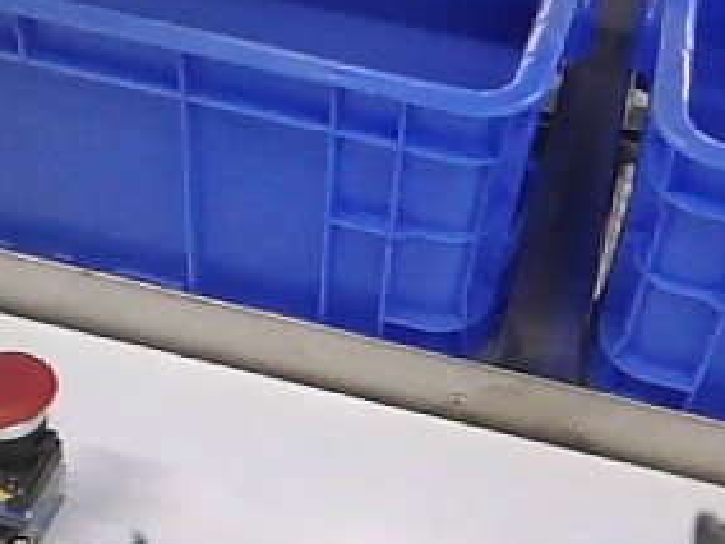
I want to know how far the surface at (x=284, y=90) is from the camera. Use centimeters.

About 49.7 cm from the camera.

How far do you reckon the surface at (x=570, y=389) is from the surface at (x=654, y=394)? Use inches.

Straight line: 1.6 in.

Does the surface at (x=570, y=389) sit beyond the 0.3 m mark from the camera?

yes

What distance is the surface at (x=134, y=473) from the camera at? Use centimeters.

The surface at (x=134, y=473) sits about 54.7 cm away.

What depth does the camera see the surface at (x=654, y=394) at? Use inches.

22.3 in.

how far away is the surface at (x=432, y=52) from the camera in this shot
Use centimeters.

Somewhere near 75.7 cm.

